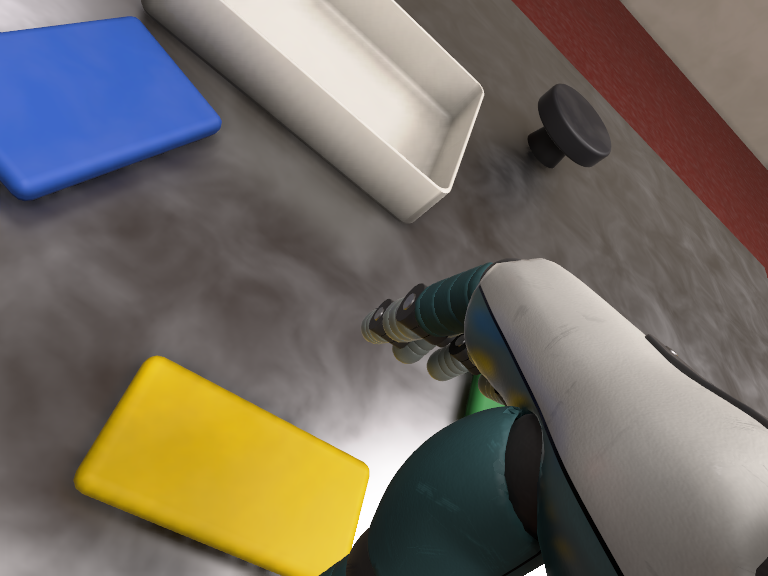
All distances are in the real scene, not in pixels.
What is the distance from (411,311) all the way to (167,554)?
0.453ft

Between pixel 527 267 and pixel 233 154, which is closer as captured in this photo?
pixel 527 267

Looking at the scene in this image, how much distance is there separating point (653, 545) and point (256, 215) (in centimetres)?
27.5

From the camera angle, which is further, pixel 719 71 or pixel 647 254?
pixel 719 71

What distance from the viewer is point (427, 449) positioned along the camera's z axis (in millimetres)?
105

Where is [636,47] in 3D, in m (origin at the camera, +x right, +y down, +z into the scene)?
(2.162, -2.059, 4.607)

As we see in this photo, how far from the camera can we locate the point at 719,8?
4862 millimetres

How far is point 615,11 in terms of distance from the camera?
4.732m

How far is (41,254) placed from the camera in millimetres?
231

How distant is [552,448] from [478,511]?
1.8cm

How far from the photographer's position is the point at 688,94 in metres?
5.029

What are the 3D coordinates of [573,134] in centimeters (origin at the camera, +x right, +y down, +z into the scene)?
(18.1, -14.7, 51.4)

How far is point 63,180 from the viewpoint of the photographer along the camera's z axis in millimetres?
239

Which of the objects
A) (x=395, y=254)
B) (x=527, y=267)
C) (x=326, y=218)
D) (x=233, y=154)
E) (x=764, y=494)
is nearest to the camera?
(x=764, y=494)

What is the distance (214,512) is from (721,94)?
21.294ft

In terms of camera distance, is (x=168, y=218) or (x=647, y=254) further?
(x=647, y=254)

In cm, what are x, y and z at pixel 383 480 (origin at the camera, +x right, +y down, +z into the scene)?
(0.0, 10.1, 28.3)

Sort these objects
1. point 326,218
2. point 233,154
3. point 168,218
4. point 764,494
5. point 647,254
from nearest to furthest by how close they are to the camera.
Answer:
1. point 764,494
2. point 168,218
3. point 233,154
4. point 326,218
5. point 647,254

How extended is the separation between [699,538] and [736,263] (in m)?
0.915

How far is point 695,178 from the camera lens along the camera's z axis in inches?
153.82

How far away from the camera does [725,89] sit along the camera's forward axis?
5307 millimetres

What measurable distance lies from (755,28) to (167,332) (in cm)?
626.7

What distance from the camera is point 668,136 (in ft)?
13.024
